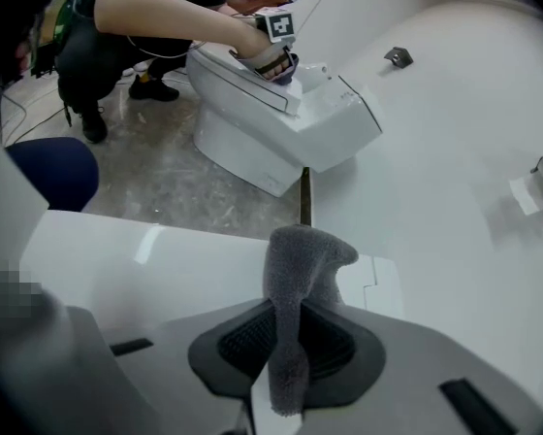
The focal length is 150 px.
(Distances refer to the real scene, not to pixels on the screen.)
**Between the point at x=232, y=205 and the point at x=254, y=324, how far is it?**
roughly 0.626 m

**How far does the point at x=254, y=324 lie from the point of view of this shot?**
roughly 0.074 m

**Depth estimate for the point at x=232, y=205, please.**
roughly 0.665 m

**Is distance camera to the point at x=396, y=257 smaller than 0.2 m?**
no

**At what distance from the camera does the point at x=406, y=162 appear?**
roughly 0.415 m

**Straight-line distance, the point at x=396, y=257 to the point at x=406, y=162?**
roughly 0.371 m

